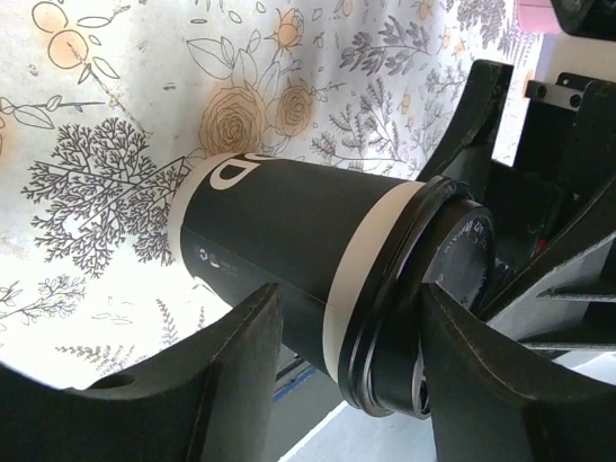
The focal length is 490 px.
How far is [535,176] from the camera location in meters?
0.23

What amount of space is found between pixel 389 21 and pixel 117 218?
20.0 cm

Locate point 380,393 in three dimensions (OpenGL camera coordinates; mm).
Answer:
(22, -49, -146)

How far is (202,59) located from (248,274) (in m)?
0.09

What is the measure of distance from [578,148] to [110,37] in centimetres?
19.3

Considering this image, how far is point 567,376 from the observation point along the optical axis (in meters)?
0.07

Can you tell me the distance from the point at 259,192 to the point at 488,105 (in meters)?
0.13

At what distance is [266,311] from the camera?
0.12m

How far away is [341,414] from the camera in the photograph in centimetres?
40.8

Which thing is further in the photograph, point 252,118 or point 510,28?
point 510,28

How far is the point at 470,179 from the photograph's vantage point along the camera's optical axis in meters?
0.24

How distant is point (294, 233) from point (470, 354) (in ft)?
0.29

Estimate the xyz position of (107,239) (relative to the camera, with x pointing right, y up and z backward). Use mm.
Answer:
(-76, -3, -193)

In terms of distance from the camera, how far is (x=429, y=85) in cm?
36.1

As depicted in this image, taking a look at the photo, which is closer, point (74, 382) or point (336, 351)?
point (336, 351)

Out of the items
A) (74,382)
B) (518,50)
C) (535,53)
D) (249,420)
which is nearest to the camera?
(249,420)

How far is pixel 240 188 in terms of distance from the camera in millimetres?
191

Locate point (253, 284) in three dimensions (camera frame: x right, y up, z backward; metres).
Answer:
(-0.018, -0.019, -0.173)

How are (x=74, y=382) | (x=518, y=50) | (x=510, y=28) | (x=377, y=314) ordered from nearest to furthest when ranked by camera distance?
(x=377, y=314) → (x=74, y=382) → (x=510, y=28) → (x=518, y=50)

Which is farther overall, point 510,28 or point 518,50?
point 518,50

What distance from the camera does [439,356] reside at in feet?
0.34

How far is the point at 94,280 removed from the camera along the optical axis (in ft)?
0.64

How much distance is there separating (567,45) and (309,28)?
0.412 ft
